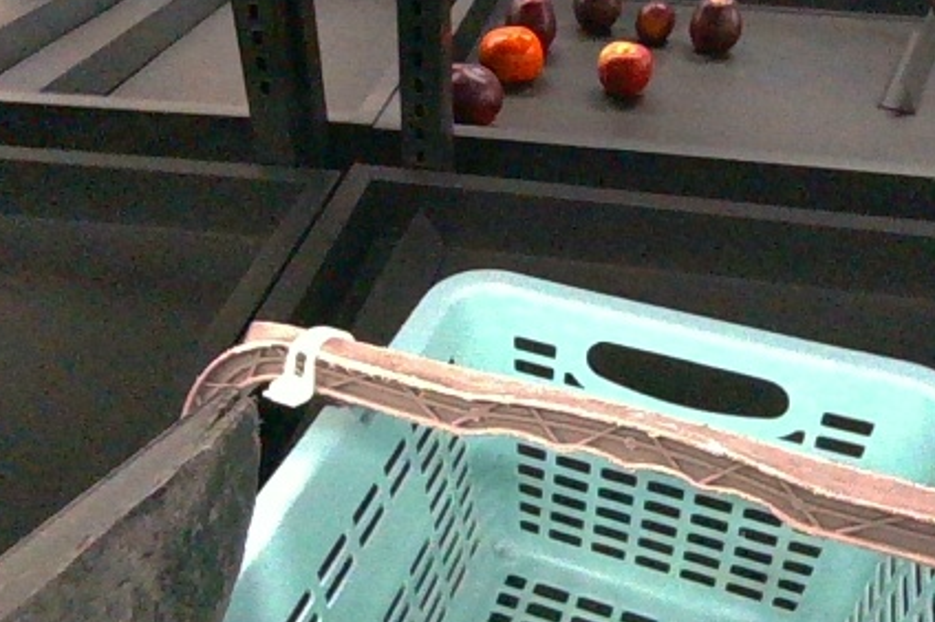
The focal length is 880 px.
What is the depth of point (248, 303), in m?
0.682
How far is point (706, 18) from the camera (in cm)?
137.3
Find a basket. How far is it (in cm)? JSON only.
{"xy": [442, 587], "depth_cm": 47.9}
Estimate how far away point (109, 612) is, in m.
0.070
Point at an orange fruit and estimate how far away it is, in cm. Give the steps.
Pixel: (512, 51)
Edges: (479, 57), (543, 57)
Span in pixels = 543 - 479 = 64 px
Physical span ≈ 9.1 cm
Depth = focal length * physical span / span in pixels = 880 * 9.1 / 64 = 125.1 cm
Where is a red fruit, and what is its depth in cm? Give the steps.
Pixel: (625, 62)
Edges: (626, 43), (626, 98)
Span in pixels = 98 - 43 = 55 px
Physical span ≈ 7.7 cm
Depth = focal length * physical span / span in pixels = 880 * 7.7 / 55 = 123.2 cm
